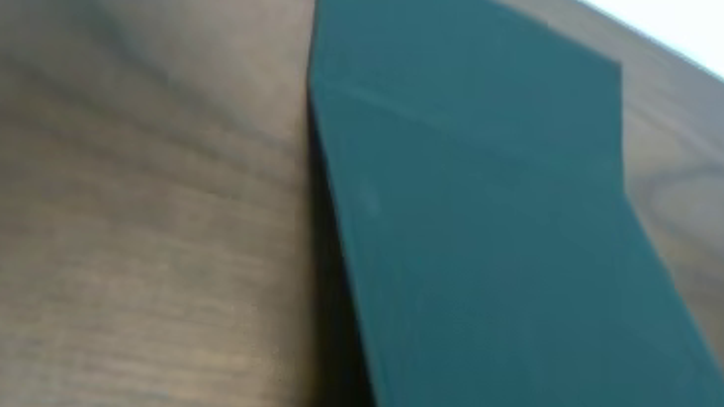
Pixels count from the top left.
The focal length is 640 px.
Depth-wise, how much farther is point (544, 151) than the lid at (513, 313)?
About 94 mm.
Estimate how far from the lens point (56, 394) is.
I'd say 183 mm.
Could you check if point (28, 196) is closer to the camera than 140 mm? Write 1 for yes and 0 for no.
0
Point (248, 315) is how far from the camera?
Roughly 224 mm.
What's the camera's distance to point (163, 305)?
It's about 207 mm away.
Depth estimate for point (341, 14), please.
About 273 mm.
